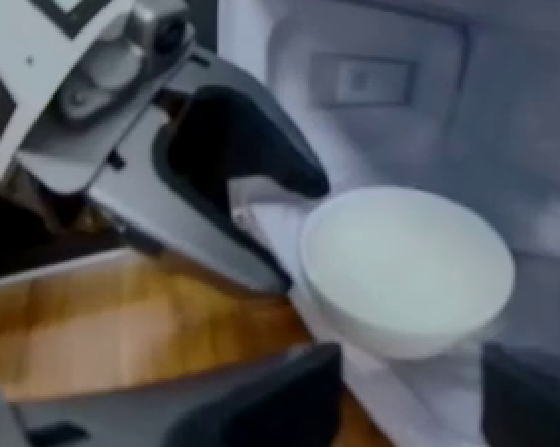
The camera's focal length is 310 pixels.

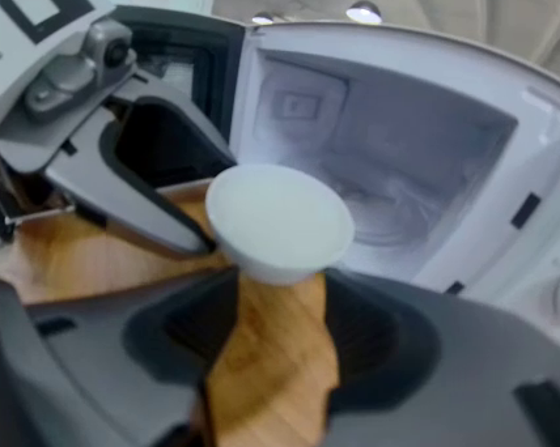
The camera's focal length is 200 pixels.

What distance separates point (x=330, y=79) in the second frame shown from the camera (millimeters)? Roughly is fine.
307
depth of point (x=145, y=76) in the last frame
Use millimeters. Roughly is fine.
99
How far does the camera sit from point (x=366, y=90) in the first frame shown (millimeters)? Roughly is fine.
292
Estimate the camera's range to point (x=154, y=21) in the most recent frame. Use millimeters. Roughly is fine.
114
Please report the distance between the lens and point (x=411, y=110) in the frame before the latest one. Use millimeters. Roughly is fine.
316
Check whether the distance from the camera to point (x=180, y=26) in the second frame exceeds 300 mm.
No
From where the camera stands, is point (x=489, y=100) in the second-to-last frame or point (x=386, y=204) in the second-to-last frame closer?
point (x=386, y=204) in the second-to-last frame
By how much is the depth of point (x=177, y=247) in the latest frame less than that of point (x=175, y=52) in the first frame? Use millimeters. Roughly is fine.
42
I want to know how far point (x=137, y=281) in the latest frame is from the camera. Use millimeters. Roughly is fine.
182
